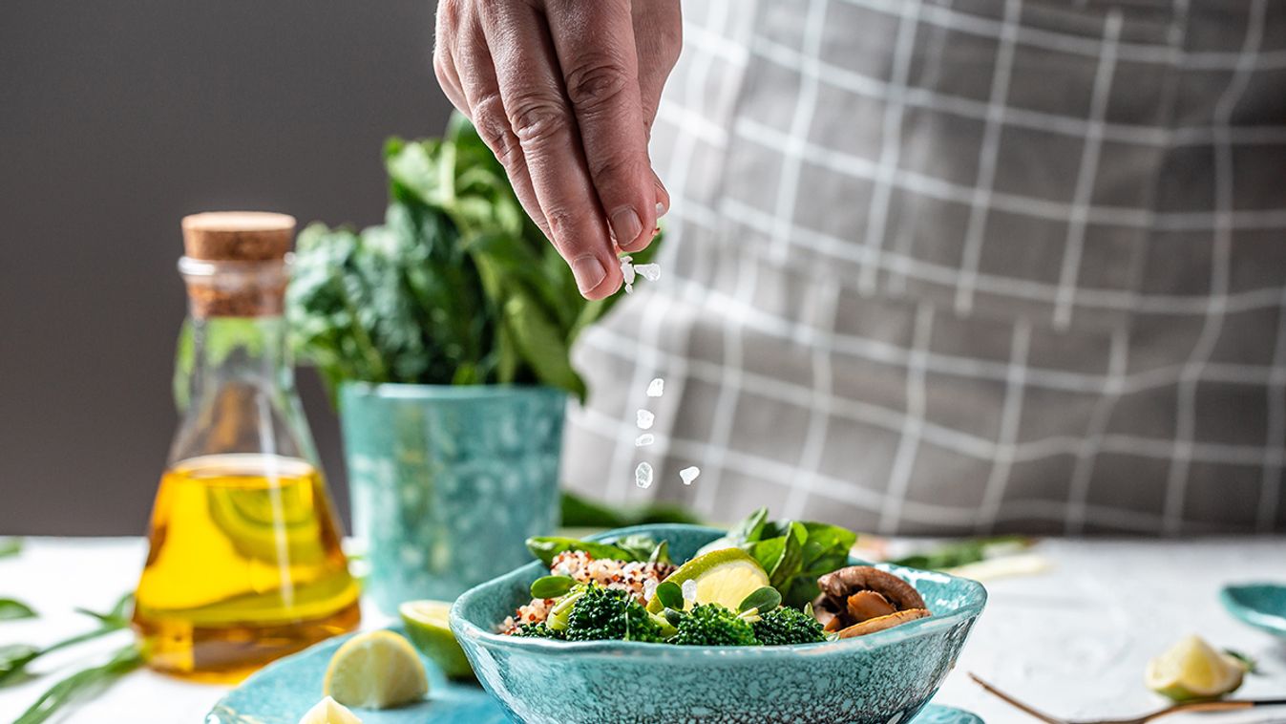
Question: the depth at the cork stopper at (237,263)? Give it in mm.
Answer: roughly 832 mm

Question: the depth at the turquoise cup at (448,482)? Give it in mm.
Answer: roughly 899 mm

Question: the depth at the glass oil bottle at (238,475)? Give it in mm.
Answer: roughly 843 mm

